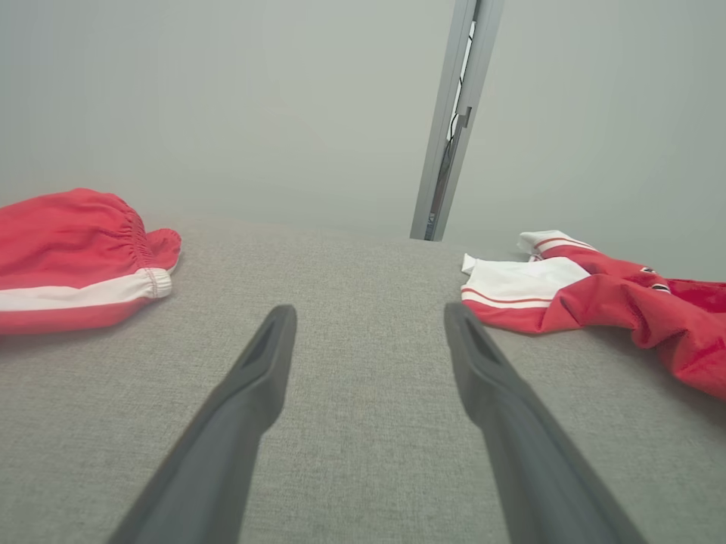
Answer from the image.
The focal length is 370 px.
Prompt: Which one is more distant from the lens: the spot at (364, 473) or the garment at (649, 310)?
Response: The garment at (649, 310)

Prompt: Looking at this photo, what's the depth of the spot at (223, 418) (centimetres)? Roughly is fine.
Response: 7 cm

Prompt: Please report the distance between the lens and the spot at (563, 32). (in centimetres) Roughly is fine.
Response: 57 cm

Prompt: Need the farther of the spot at (215, 414) and the spot at (368, 308) from the camera.
Response: The spot at (368, 308)

